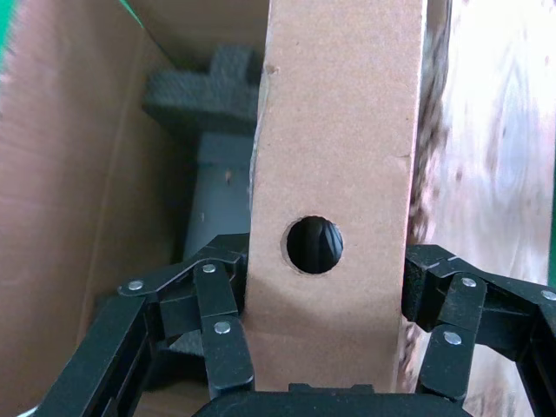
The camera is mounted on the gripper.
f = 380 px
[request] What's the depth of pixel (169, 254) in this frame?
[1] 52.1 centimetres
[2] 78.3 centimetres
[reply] 1
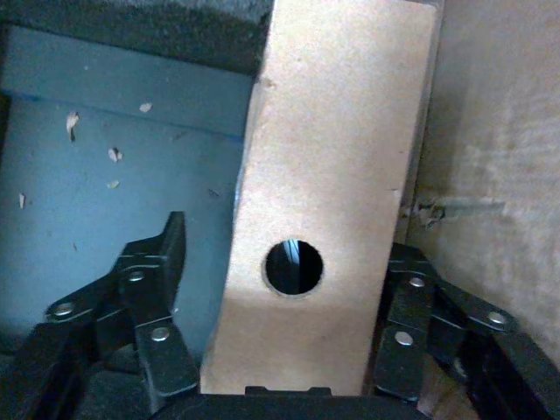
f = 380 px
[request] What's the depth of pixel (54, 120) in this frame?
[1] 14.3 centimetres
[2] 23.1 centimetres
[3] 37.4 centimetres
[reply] 2
